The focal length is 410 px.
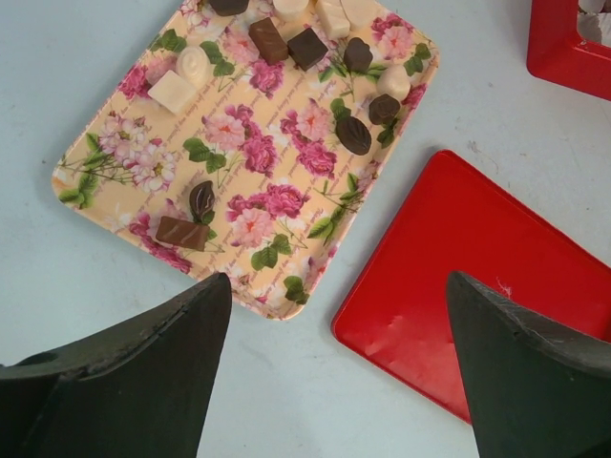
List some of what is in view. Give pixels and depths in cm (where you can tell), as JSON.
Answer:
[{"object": "flowered tray", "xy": [99, 182], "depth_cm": 33.3}, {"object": "flat red lid", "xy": [481, 277]}]

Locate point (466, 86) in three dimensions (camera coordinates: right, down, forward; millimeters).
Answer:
(160, -142, 394)

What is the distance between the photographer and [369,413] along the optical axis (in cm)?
33.7

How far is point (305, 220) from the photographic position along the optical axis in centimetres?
35.0

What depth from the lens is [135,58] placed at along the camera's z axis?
0.353 m

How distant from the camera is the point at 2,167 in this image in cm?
32.8

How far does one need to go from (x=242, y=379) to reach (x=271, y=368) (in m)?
0.024

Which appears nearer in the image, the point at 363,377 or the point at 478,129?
the point at 363,377

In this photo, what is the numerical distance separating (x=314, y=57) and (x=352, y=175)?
0.106 m

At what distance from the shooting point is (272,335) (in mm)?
336

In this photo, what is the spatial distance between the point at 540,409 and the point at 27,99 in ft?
1.290

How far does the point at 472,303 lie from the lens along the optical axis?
0.116m

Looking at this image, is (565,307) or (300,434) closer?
(300,434)

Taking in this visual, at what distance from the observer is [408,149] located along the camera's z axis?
37.6 centimetres

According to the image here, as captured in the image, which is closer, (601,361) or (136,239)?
(601,361)

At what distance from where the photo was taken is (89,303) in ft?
1.058

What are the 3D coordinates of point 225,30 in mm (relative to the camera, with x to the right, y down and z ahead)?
(-68, -173, 364)

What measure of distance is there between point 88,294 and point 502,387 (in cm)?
31.1
